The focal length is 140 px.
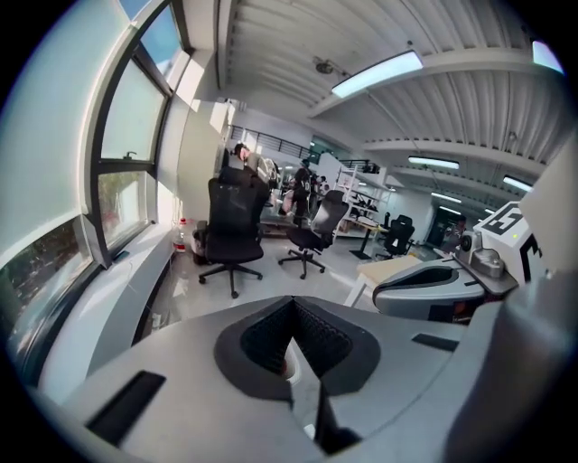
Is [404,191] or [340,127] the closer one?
[340,127]

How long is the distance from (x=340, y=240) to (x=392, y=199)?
146.67 inches

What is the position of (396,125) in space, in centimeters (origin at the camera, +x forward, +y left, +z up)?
(182.2, -202.8, 199.1)

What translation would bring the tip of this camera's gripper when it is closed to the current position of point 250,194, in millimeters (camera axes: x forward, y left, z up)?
(1286, 422, 421)

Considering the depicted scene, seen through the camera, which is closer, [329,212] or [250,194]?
[250,194]

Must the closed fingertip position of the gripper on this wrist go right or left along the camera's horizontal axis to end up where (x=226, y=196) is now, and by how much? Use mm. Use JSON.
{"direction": "left", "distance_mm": 643}

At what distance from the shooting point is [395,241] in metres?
2.404

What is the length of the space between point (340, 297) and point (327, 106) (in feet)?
9.710

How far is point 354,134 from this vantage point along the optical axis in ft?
9.172

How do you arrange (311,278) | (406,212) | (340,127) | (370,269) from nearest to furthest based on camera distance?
1. (370,269)
2. (311,278)
3. (340,127)
4. (406,212)

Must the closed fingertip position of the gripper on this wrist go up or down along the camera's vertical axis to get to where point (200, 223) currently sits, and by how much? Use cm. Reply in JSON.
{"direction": "up", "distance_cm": 10.1}

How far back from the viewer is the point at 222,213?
129.0 centimetres

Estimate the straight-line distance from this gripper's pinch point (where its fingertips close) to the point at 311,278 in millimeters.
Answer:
1716

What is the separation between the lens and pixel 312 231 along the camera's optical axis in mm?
2040

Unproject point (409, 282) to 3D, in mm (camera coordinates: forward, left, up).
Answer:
(120, -136, -60)

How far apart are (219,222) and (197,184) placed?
0.531m

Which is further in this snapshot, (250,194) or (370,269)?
(250,194)

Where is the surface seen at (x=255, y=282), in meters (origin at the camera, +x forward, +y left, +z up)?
(1.405, 0.375, -0.578)

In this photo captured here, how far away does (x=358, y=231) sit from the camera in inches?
162.49

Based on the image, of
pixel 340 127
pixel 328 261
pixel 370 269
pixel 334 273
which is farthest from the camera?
pixel 340 127

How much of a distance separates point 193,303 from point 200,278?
269mm

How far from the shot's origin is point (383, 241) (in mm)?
4502

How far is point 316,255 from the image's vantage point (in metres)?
2.372

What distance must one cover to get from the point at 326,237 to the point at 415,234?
5060 mm

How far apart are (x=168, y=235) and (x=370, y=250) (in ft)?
13.284

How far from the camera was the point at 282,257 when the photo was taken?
6.722 ft

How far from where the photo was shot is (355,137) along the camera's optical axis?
2.921 m
